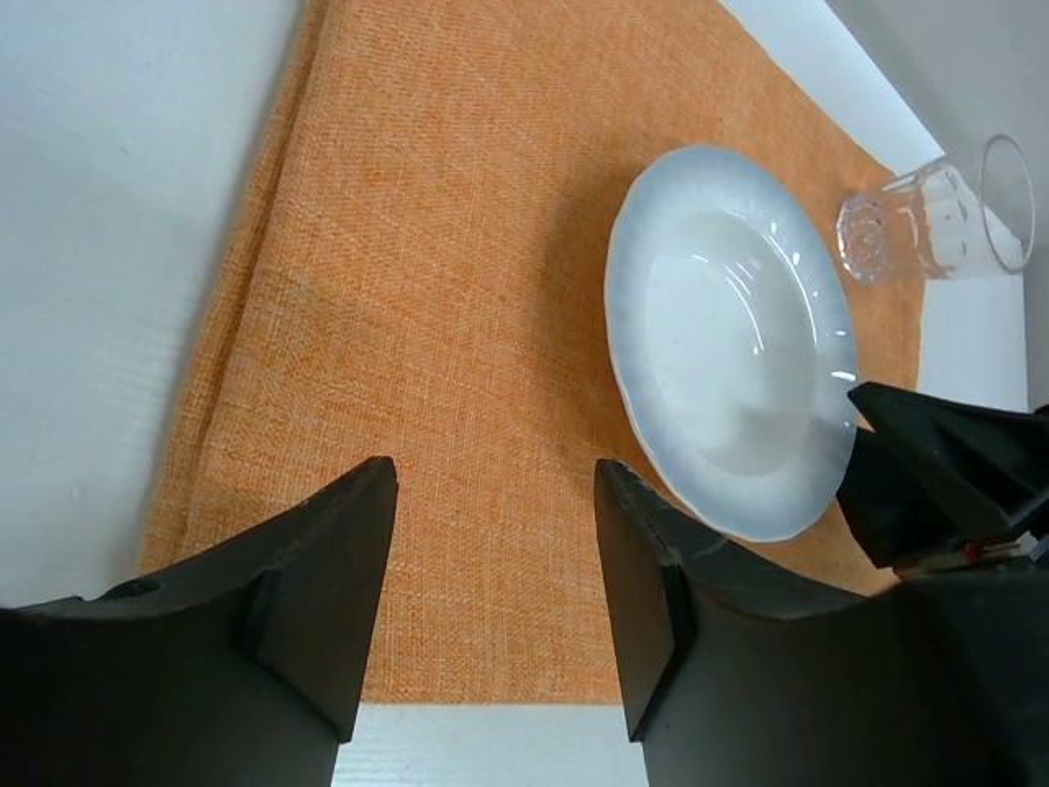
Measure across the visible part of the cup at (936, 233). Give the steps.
Real size: about 7.1 cm
Edges: (932, 162), (940, 277)
Size in the image = sqrt((940 - 932)^2 + (277 - 162)^2) = 115 px
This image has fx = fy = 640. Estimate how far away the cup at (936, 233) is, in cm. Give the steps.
Depth = focal length * real size / size in the image = 640 * 7.1 / 115 = 39.5 cm
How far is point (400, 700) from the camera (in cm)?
19.6
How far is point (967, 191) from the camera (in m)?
0.38
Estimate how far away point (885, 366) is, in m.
0.45
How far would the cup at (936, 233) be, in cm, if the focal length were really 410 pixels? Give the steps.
Depth = focal length * real size / size in the image = 410 * 7.1 / 115 = 25.3 cm
